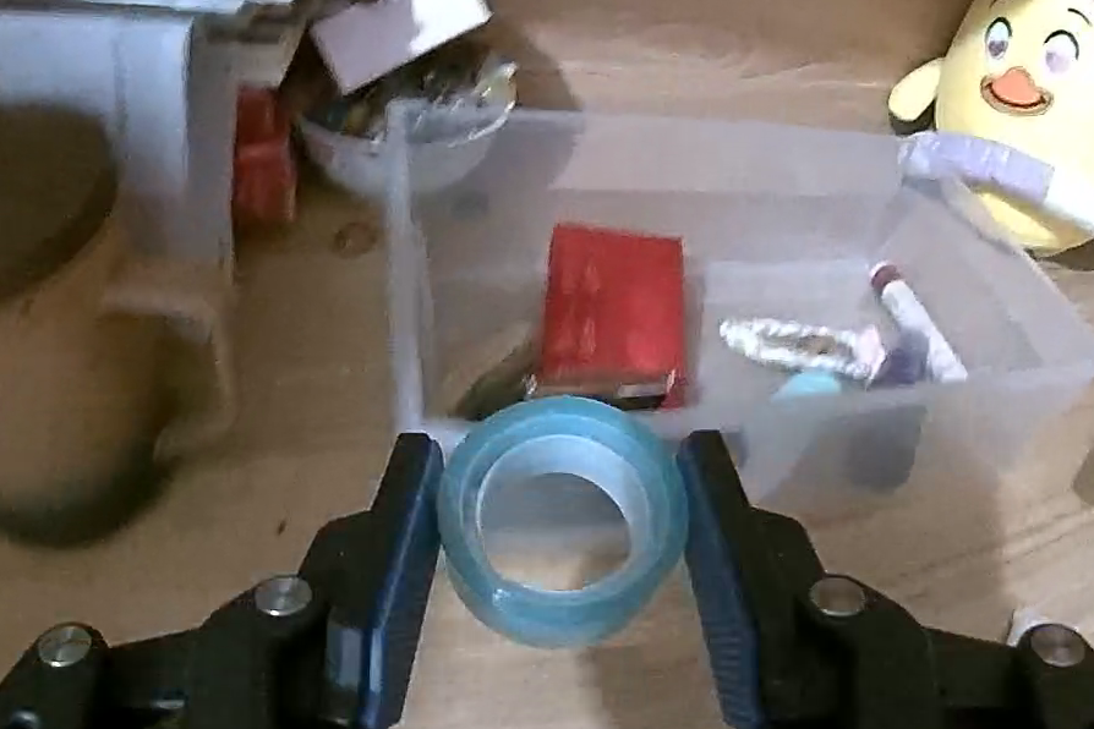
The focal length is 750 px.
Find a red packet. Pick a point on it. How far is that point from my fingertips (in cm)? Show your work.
Where the fingertips would meet: pixel (560, 460), depth ≈ 13.1 cm
Red packet: pixel (613, 310), depth ≈ 28.9 cm
Ahead = object depth - fingertip depth = 28.9 - 13.1 = 15.8 cm
Right of the fingertips ≈ 2.0 cm
Down from the fingertips ≈ -1.7 cm
Distance = sqrt(ahead^2 + right^2 + down^2) = sqrt(15.8^2 + 2.0^2 + (-1.7)^2) = 16.0 cm
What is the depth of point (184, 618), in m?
0.188
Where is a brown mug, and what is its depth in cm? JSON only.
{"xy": [1, 294], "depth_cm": 13.5}
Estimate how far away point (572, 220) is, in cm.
33.2
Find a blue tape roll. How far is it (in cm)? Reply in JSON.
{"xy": [573, 437], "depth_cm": 11.9}
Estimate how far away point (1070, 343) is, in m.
0.247
